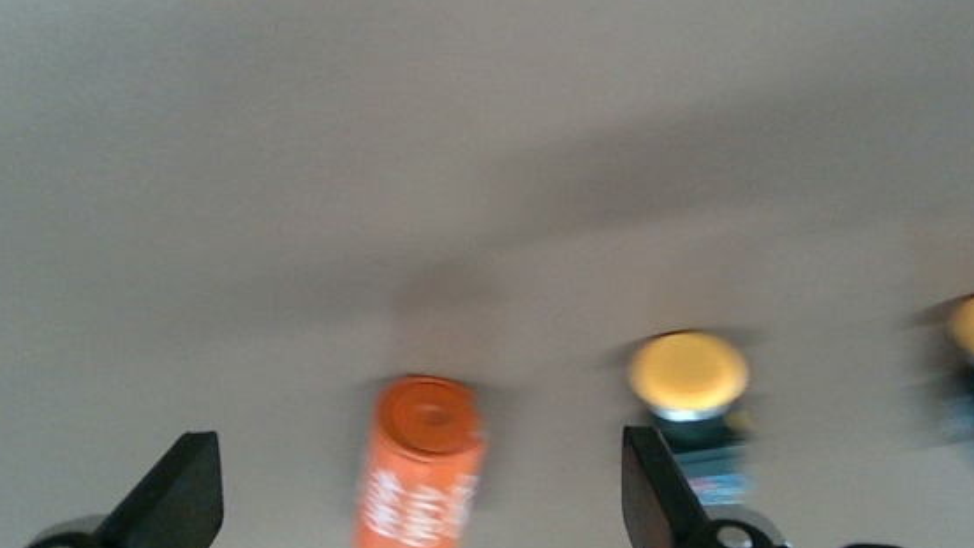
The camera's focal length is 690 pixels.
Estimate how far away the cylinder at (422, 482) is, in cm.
28.0
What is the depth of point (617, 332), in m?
0.280
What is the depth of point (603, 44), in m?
0.228
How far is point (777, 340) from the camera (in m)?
0.282
